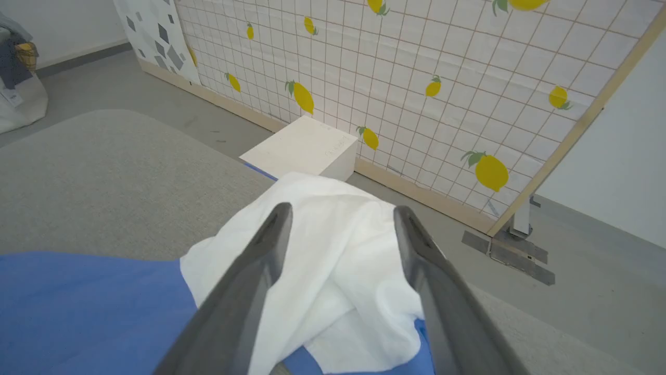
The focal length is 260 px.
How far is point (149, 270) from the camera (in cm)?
23.0
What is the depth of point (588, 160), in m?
0.635
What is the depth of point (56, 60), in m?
1.276
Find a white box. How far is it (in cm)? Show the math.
Pixel: (304, 148)
Opposite edges: (257, 144), (356, 149)
Size in pixels = sqrt((356 - 257)^2 + (149 - 144)^2) = 99 px
Physical size: about 29.8 cm
Distance = focal length * physical size / size in pixels = 260 * 29.8 / 99 = 78.3 cm
